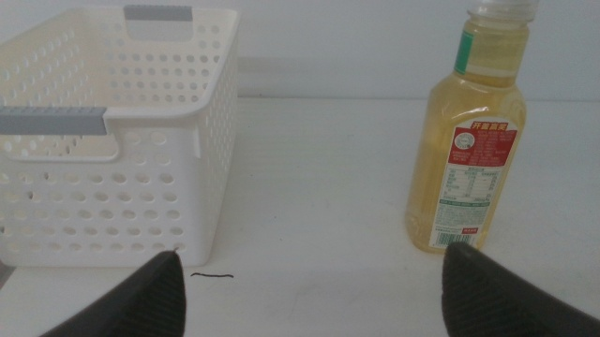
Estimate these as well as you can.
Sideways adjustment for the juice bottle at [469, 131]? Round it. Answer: Close to 10cm to the right.
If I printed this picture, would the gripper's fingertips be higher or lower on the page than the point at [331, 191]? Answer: The gripper's fingertips are lower in the picture.
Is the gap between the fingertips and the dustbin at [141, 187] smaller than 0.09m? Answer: no
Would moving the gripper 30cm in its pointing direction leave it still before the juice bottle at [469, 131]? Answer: no
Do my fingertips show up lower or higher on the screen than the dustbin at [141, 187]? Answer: In the frame, the fingertips appear lower than the dustbin at [141, 187].
